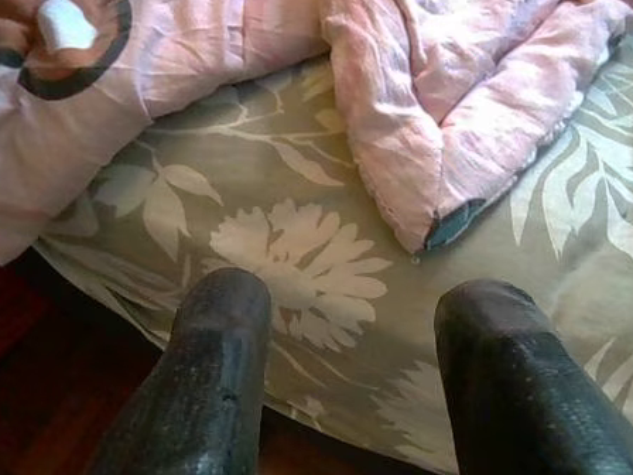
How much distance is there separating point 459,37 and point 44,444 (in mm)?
723

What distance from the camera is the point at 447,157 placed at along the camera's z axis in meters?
0.29

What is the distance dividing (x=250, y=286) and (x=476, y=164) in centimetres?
22.6

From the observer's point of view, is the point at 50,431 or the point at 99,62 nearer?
the point at 99,62

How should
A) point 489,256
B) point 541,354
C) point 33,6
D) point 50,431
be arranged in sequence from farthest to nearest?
point 50,431 > point 33,6 > point 489,256 > point 541,354

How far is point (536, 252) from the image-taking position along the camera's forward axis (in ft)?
1.00

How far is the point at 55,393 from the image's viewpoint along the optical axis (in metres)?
0.77

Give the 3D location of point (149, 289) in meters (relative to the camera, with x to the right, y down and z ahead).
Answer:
(-0.127, 0.040, 0.433)

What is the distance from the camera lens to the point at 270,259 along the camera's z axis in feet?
1.10

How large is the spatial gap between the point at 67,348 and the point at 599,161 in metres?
0.73

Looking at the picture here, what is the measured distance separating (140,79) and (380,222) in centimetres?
15.3

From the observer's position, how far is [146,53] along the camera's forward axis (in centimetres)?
32.1

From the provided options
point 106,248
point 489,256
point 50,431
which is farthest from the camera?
point 50,431

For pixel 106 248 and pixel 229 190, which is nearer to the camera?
pixel 229 190

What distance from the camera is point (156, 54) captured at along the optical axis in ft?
1.06

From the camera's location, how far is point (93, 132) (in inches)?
12.57

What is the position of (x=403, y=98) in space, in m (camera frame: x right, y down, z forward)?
(0.044, -0.070, 0.296)

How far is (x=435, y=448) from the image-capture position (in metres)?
0.38

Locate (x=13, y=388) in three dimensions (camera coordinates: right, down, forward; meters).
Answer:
(-0.422, 0.210, 0.777)

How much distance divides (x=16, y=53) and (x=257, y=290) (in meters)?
0.31

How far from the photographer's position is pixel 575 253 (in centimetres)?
30.4

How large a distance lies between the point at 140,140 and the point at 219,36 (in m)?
0.08

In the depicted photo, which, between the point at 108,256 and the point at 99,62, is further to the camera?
the point at 108,256
